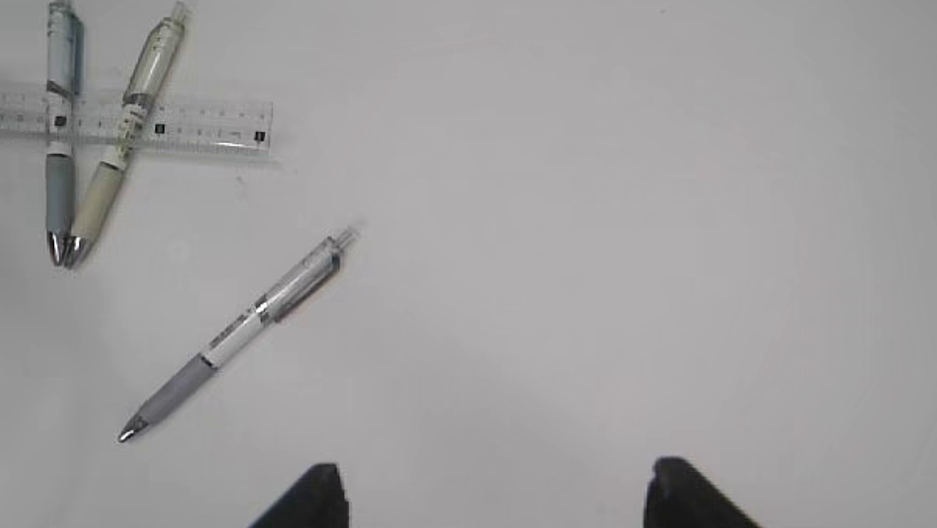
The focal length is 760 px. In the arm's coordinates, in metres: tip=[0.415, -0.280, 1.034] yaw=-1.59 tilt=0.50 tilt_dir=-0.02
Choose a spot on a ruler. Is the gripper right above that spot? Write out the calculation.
Ruler: pixel (186, 123)
Spot straight below the gripper: (481, 409)
Gap right in the picture: about -0.148 m
Gap up in the picture: about 0.144 m
Picture right, in the arm's axes = (cos(yaw), sin(yaw)) = (cos(-1.59), sin(-1.59)) = (-0.019, -1.000)
Picture up, in the arm's axes = (-sin(yaw), cos(yaw)) = (1.000, -0.019)
Move = gap right * picture right + gap up * picture up = -0.148 * (-0.019, -1.000) + 0.144 * (1.000, -0.019) = (0.147, 0.145) m
Goal = tip + move = (0.415, -0.280) + (0.147, 0.145) = (0.562, -0.135) m
Distance to move = sqrt(0.147^2 + 0.145^2) = 0.206 m
Lined up (within 0.02 m)? 0.206 >= 0.02, so no
